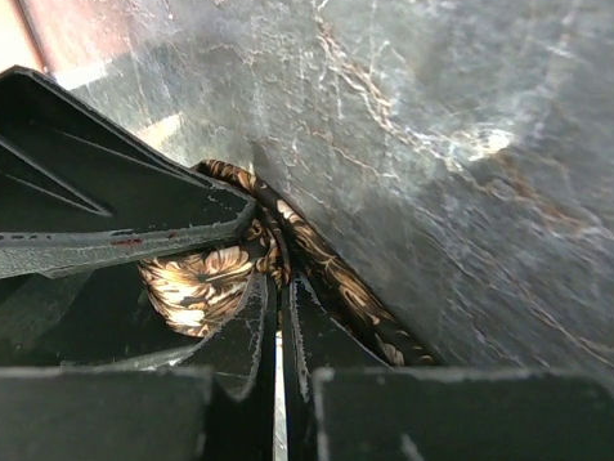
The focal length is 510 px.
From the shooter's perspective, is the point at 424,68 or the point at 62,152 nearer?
the point at 424,68

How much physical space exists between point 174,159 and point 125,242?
9.5 cm

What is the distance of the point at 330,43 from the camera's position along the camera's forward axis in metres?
0.09

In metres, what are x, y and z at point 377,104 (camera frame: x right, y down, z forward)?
(0.012, -0.021, 0.085)

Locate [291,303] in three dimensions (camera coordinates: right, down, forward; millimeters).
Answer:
(-3, 16, 113)

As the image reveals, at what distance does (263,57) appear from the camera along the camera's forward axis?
4.26 inches

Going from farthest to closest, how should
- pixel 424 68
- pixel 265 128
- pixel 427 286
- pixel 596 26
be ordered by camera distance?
pixel 265 128 > pixel 427 286 > pixel 424 68 > pixel 596 26

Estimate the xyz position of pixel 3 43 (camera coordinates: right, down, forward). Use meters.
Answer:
(-0.242, -0.149, 0.382)

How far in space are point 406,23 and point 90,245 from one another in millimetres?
89

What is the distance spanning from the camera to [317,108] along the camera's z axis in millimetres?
101

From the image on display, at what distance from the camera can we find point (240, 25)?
0.11 metres

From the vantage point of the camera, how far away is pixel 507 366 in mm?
92

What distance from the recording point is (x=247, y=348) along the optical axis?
0.285 feet

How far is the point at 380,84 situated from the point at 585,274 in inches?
1.62

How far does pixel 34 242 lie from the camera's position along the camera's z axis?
0.12 metres

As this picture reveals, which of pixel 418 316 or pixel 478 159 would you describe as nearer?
pixel 478 159

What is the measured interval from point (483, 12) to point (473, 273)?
0.143ft

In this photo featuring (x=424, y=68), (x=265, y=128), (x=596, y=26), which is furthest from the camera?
(x=265, y=128)

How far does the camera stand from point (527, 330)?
83 millimetres

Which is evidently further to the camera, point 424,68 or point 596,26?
point 424,68

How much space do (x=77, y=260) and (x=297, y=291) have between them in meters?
0.05

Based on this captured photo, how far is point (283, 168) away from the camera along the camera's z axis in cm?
12.8

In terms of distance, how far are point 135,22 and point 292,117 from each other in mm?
91
